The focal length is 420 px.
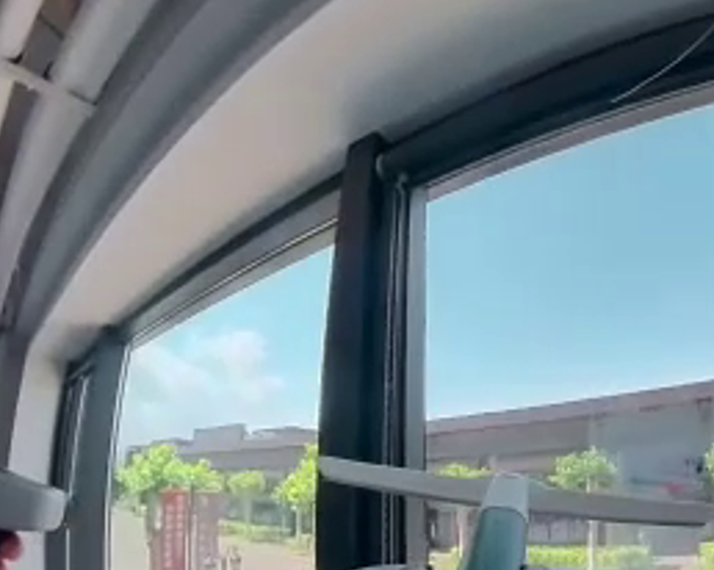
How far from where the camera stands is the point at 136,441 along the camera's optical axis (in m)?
1.554

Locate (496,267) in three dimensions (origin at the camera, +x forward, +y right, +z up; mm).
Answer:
(635, 216, 32)

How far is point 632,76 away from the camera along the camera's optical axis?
19.65 inches

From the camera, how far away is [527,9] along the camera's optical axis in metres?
0.565

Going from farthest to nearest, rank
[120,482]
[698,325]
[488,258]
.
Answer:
1. [120,482]
2. [488,258]
3. [698,325]

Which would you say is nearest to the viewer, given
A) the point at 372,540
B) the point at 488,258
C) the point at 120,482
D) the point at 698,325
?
the point at 698,325

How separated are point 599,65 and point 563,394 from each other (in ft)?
1.609

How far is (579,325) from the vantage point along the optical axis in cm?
50.6

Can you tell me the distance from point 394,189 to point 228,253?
65.0 cm

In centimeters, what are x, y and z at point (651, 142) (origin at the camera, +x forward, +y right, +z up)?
(51.4, 41.6, 23.1)

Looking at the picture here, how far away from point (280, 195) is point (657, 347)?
0.895 m

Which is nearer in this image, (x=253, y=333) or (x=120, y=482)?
(x=253, y=333)

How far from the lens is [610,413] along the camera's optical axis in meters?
0.437

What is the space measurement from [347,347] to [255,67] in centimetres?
51.0

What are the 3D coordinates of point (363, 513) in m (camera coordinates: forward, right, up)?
(0.548, -0.003, -0.322)

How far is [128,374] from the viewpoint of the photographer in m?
1.859

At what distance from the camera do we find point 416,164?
75.0cm

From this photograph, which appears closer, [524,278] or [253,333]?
[524,278]

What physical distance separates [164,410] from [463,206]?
4.045 ft

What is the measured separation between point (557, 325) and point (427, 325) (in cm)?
22.5

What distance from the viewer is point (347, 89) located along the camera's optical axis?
0.764m

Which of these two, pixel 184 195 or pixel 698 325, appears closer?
pixel 698 325

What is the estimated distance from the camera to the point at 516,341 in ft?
1.852
